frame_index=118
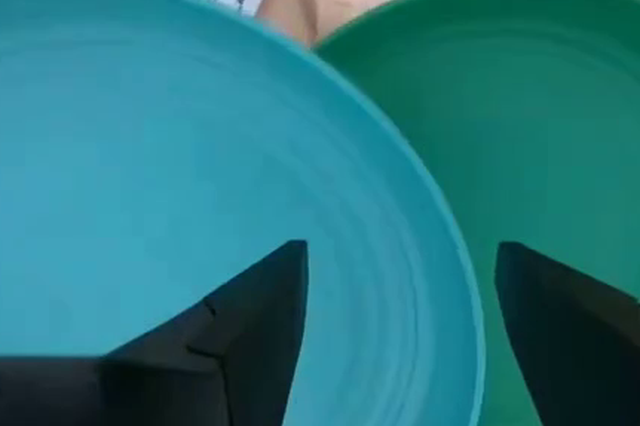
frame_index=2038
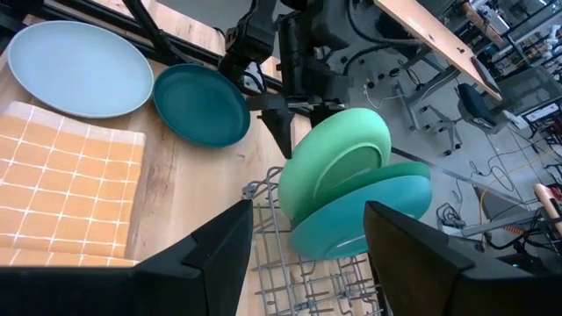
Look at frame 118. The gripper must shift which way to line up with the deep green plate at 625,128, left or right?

Right.

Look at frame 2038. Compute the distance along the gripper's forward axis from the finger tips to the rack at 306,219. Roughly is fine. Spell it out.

Two hundred sixty-three millimetres.

